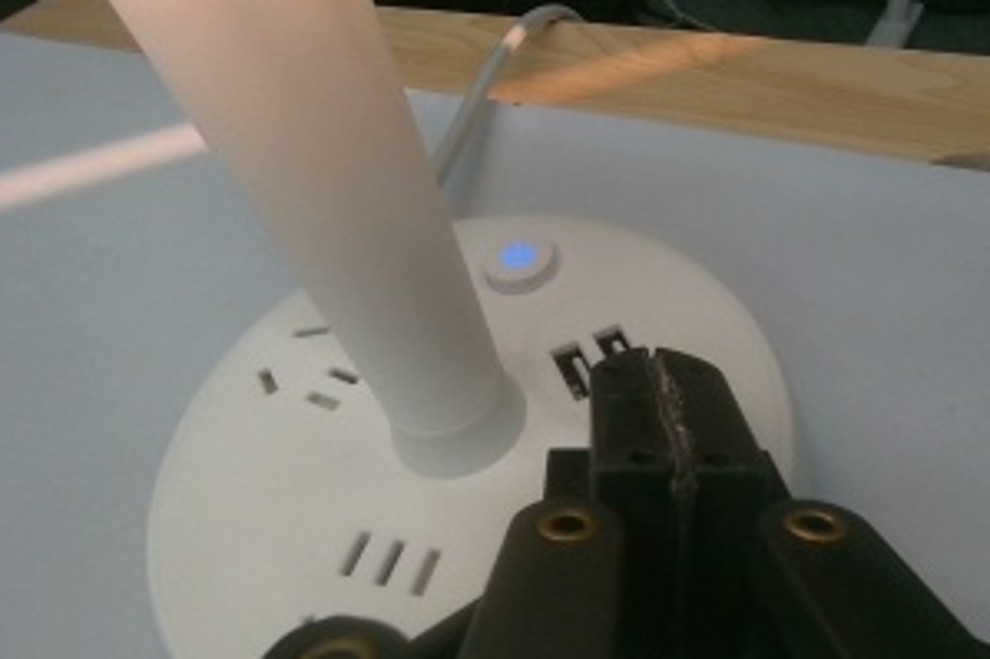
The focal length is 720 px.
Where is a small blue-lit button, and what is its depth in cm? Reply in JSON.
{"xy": [524, 259], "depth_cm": 15.1}
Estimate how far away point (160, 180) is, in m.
0.256
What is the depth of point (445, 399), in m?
0.112
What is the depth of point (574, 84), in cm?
29.6
